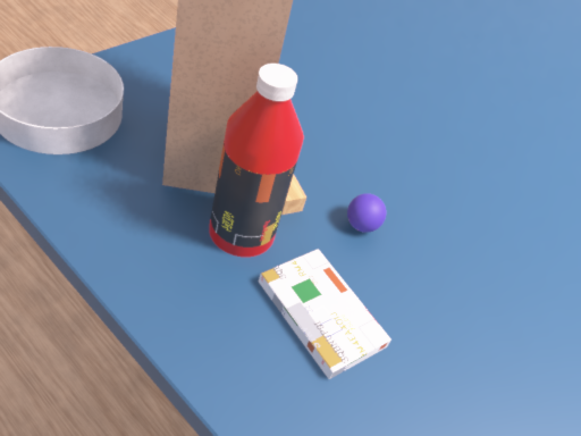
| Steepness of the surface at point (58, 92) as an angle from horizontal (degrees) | 0° |
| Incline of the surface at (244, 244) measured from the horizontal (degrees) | 89° |
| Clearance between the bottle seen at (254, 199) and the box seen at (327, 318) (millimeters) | 27 mm |
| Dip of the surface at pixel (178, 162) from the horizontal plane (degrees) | 90° |
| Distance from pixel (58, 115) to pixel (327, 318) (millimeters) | 360 mm |
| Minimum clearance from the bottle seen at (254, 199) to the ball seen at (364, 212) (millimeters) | 75 mm |
